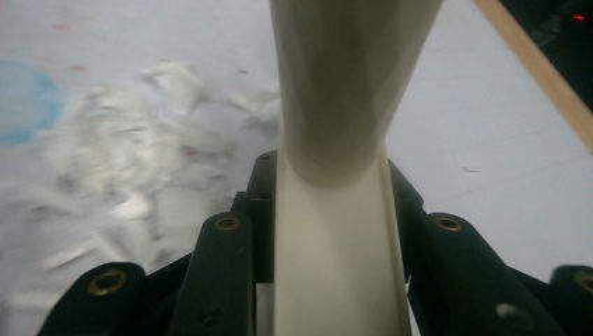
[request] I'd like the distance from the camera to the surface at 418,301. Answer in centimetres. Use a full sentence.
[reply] The z-distance from the camera to the surface at 418,301 is 7.0 cm.
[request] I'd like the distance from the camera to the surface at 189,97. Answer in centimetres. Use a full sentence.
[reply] The z-distance from the camera to the surface at 189,97 is 16.0 cm.
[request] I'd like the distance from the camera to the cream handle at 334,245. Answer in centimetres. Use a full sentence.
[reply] The z-distance from the camera to the cream handle at 334,245 is 7.3 cm.
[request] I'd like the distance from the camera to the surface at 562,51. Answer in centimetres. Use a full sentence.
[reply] The z-distance from the camera to the surface at 562,51 is 136.4 cm.
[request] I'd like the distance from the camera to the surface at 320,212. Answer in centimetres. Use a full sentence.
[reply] The z-distance from the camera to the surface at 320,212 is 7.8 cm.
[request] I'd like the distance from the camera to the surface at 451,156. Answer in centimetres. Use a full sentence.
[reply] The z-distance from the camera to the surface at 451,156 is 20.4 cm.
